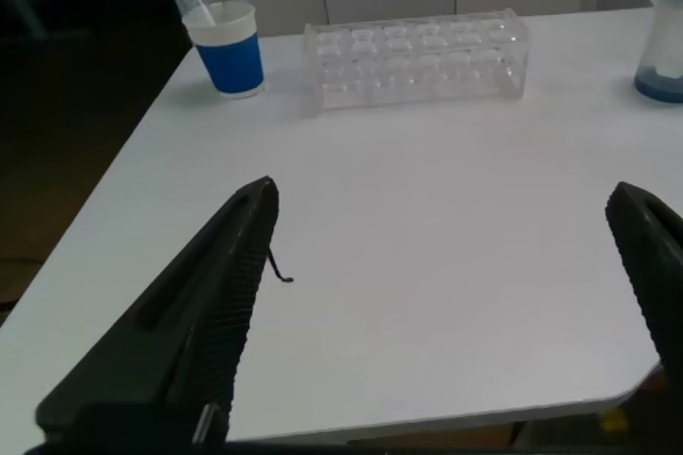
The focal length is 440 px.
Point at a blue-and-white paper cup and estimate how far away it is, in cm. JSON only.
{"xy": [224, 39], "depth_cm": 47.2}
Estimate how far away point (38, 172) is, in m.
1.776
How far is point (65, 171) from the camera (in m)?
1.775
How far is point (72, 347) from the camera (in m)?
0.293
